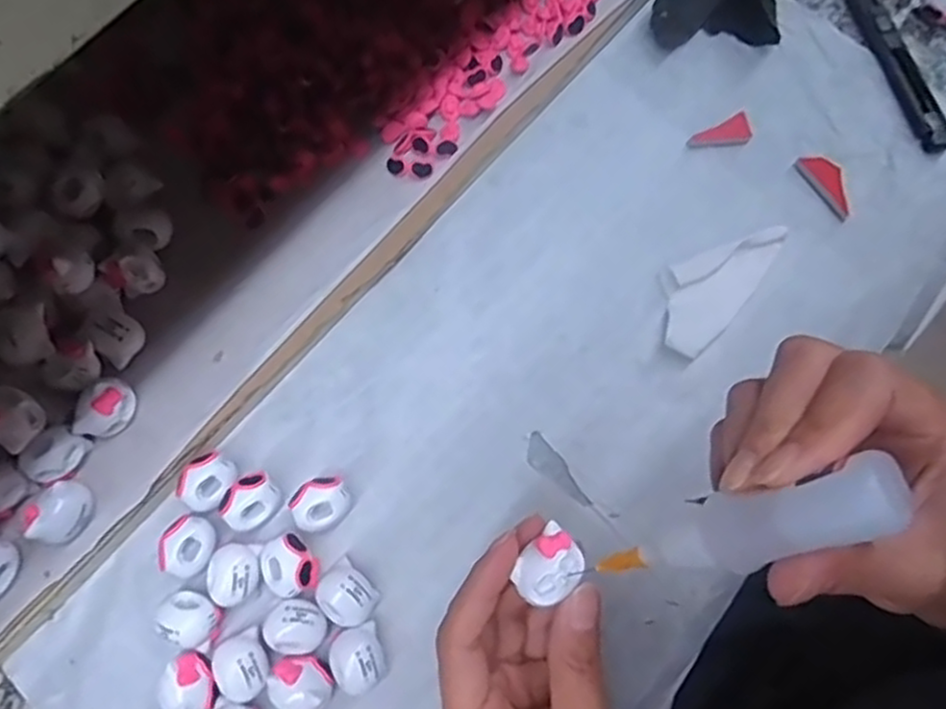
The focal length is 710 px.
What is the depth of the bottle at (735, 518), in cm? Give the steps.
Edges: (597, 571), (908, 485)
True size ≈ 8.9 cm
Apparent size = sqrt((908 - 597)^2 + (571 - 485)^2) = 323 px
Distance = focal length * true size / apparent size = 710 * 8.9 / 323 = 19.6 cm
